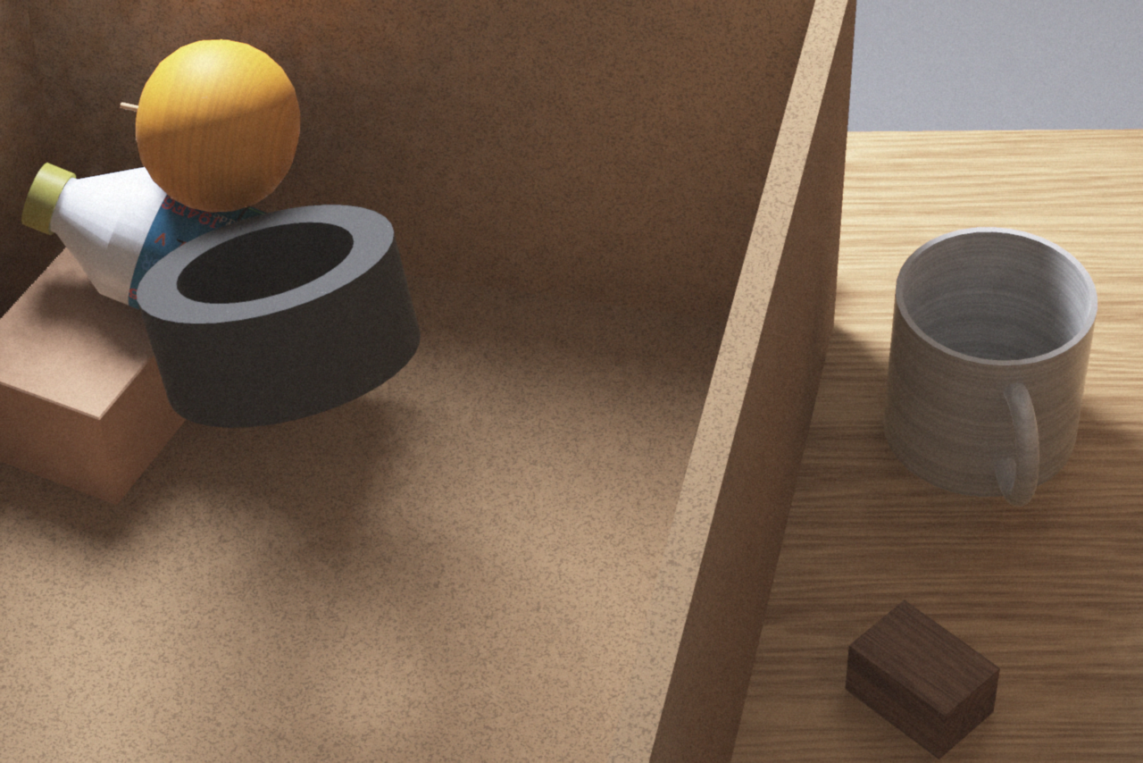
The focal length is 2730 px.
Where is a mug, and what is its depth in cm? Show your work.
Position in the image: (987, 401)
Opposite edges: (964, 494), (1007, 228)
Span in the image = √((1007 − 964)² + (494 − 228)²) = 269 px
Physical span ≈ 12.2 cm
Depth = focal length × physical span / span in the image = 2730 × 12.2 / 269 = 123.8 cm
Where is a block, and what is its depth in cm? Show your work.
Position in the image: (921, 679)
Opposite edges: (862, 634), (981, 722)
Span in the image = √((981 − 862)² + (722 − 634)²) = 148 px
Physical span ≈ 6.2 cm
Depth = focal length × physical span / span in the image = 2730 × 6.2 / 148 = 114.4 cm
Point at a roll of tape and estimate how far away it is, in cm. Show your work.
Position in the image: (286, 332)
Opposite edges: (153, 350), (407, 282)
Span in the image = √((407 − 153)² + (350 − 282)²) = 263 px
Physical span ≈ 10.8 cm
Depth = focal length × physical span / span in the image = 2730 × 10.8 / 263 = 112.1 cm
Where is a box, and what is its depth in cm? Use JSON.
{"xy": [79, 386], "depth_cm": 121.3}
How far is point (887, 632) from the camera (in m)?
1.146
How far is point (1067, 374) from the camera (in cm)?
119.8
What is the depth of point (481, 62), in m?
1.238
